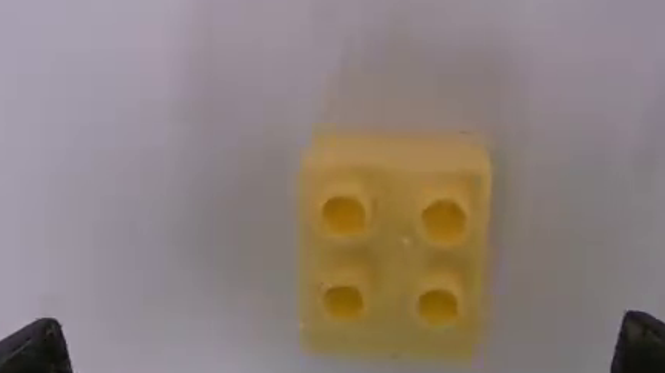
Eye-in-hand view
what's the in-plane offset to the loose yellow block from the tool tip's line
0.9cm to the right, 1.2cm up
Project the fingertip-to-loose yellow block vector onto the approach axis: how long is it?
1.1cm
